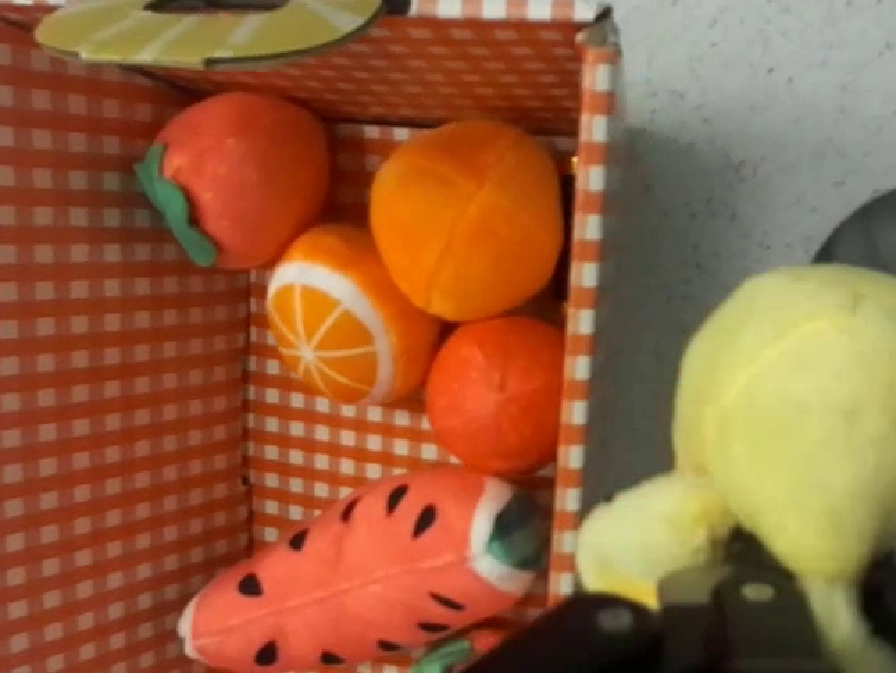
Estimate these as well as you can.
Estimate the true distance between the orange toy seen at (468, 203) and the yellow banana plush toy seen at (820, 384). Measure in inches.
Roughly 5.8in
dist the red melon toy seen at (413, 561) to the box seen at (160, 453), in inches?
Roughly 4.1in
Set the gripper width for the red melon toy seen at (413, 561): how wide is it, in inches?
Roughly 2.0in
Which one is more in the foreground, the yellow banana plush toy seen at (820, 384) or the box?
The yellow banana plush toy
